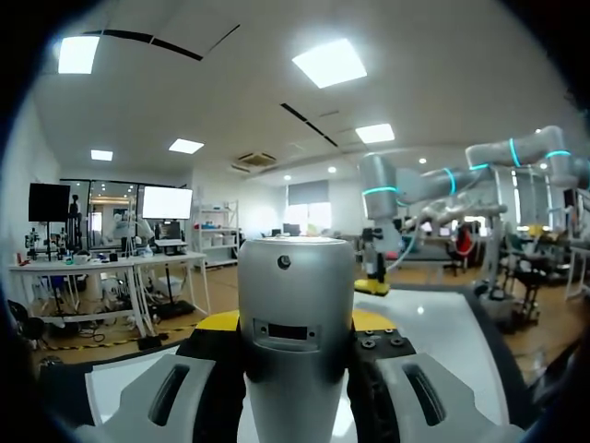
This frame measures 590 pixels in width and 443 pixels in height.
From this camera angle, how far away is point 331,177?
17.952 ft

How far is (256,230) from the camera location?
5.867 metres

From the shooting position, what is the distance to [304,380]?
0.214 ft

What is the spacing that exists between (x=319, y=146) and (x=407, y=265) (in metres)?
3.086

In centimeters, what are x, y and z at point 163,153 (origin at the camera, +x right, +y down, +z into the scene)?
(-288.6, -158.9, 319.5)

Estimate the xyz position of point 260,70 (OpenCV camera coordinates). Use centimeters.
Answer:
(-41.1, -165.8, 152.8)

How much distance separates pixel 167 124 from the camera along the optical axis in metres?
2.183

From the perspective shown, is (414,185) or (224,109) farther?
(224,109)

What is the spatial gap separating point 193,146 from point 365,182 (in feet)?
12.270

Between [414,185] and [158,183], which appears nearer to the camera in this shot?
[414,185]

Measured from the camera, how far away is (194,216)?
14.369 feet

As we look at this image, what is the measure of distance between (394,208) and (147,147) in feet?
13.869

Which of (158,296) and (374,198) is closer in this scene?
(374,198)

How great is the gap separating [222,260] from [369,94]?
4.853m

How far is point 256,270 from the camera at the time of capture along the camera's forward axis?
74 mm

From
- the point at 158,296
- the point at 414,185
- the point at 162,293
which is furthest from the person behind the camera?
the point at 162,293

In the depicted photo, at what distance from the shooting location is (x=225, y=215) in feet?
16.804

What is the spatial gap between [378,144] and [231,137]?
2796 millimetres

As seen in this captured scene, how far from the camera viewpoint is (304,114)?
2526 millimetres

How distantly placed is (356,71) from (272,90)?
101.4 cm

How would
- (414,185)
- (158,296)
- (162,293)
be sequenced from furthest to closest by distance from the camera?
(162,293), (158,296), (414,185)

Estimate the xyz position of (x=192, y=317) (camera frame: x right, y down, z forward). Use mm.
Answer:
(-1239, 1023, 1846)

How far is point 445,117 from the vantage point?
2007 mm
